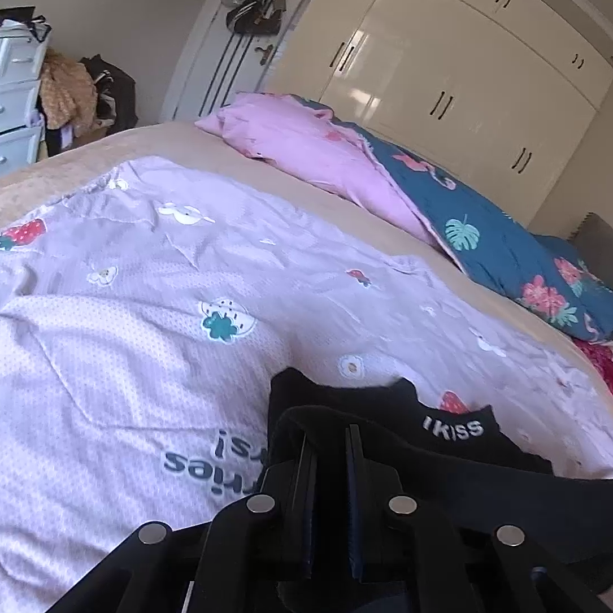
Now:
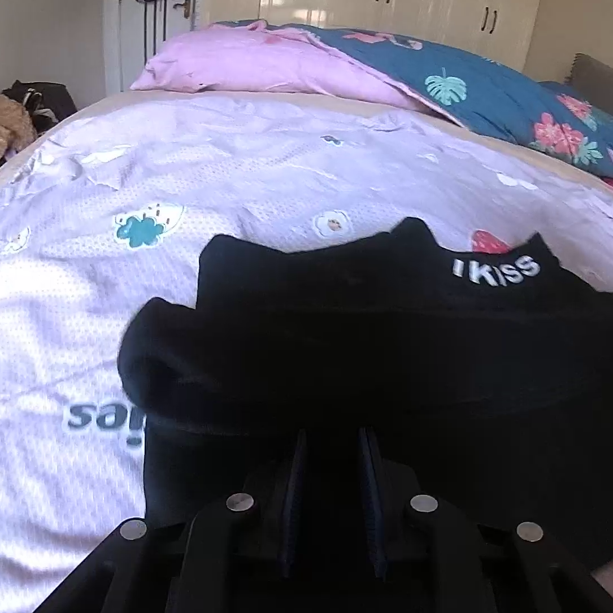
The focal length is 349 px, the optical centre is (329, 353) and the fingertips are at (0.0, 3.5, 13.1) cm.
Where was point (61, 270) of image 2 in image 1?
[159, 337]
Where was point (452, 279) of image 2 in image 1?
[420, 430]
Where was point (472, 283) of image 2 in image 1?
[433, 436]
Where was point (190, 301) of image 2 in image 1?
[256, 403]
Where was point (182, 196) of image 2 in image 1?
[247, 301]
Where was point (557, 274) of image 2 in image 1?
[495, 437]
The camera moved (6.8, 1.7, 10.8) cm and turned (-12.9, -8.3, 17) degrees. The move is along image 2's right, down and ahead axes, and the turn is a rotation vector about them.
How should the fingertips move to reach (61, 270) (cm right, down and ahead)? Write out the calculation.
Same point in image 1: (159, 337)
Lens distortion: too large to triangulate
Estimated depth ≈ 17.9 cm
Right of the camera ≈ -18.1 cm
Down from the camera ≈ -5.6 cm
From the fingertips = (right, down, depth) - fingertips = (-18.1, -5.6, 17.9) - (0.0, 3.5, 13.1) = (-18.1, -9.1, 4.8) cm
Between the fingers? no
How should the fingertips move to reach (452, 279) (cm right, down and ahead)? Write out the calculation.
Same point in image 1: (420, 430)
Lens distortion: too large to triangulate
Estimated depth ≈ 23.5 cm
Right of the camera ≈ 8.8 cm
Down from the camera ≈ -5.3 cm
From the fingertips = (right, down, depth) - fingertips = (8.8, -5.3, 23.5) - (0.0, 3.5, 13.1) = (8.8, -8.8, 10.4) cm
Between the fingers? no
